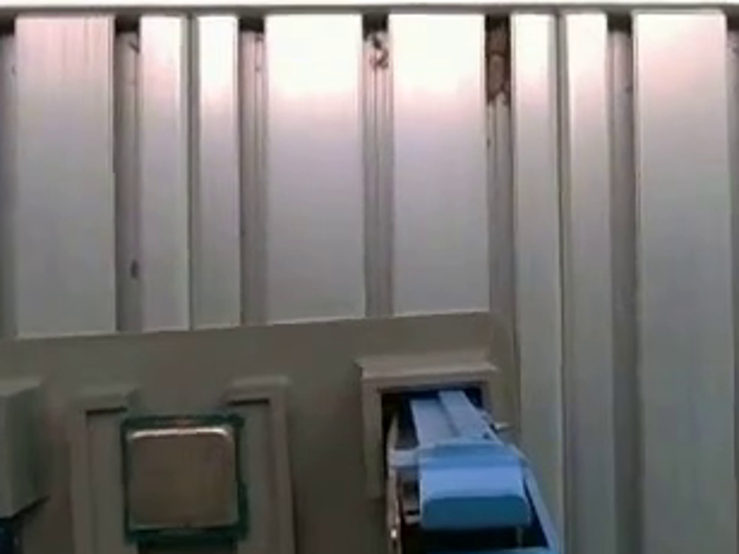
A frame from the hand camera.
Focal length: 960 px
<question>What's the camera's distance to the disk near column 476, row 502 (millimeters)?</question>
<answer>144 mm</answer>
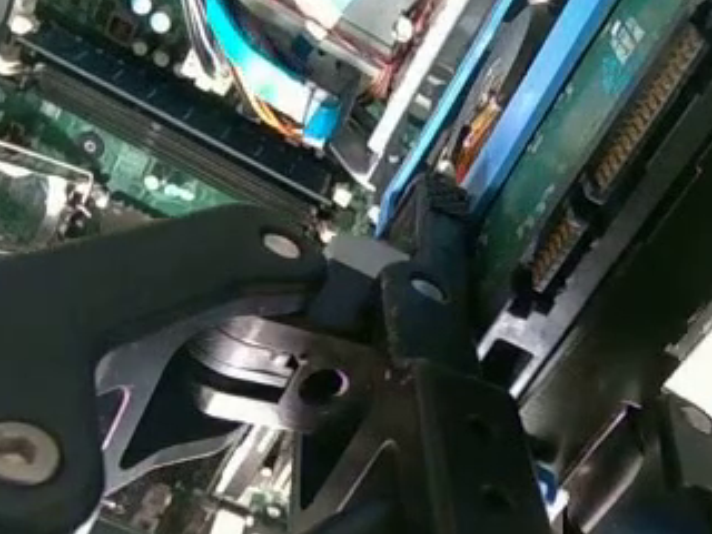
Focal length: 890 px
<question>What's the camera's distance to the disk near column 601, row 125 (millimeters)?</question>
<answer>121 mm</answer>
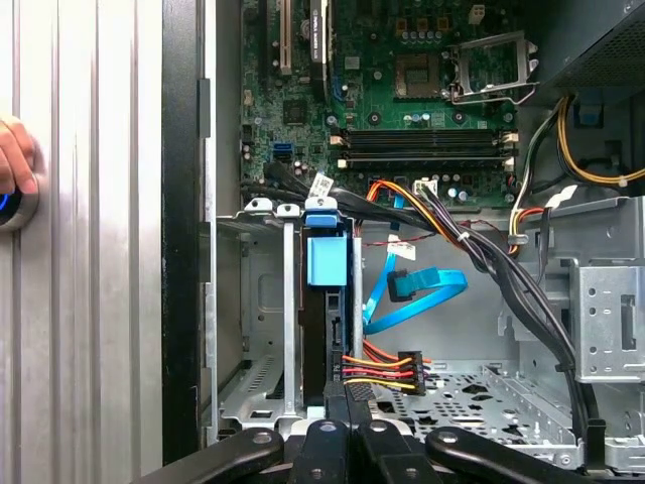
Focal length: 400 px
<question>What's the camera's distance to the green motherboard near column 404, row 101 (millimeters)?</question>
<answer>356 mm</answer>
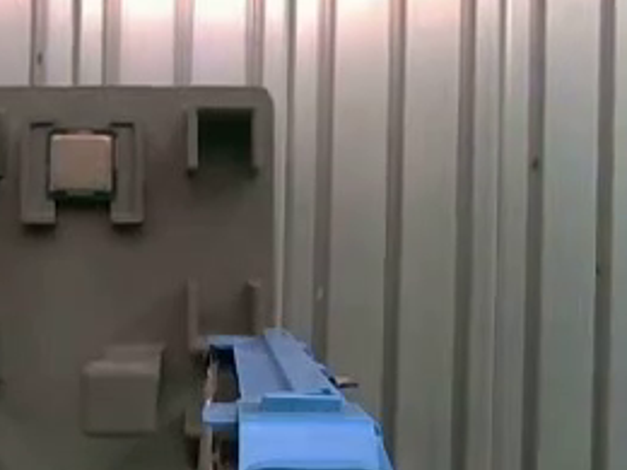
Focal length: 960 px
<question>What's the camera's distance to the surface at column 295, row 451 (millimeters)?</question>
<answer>118 mm</answer>
